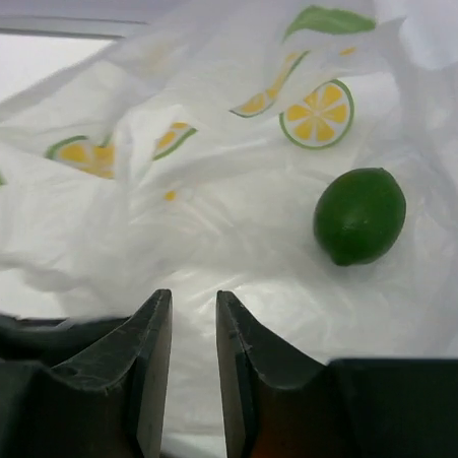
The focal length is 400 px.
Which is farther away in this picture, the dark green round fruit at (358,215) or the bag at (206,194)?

The bag

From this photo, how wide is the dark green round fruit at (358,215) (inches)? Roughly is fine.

3 inches

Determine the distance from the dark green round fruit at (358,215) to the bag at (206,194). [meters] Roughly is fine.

0.14 meters

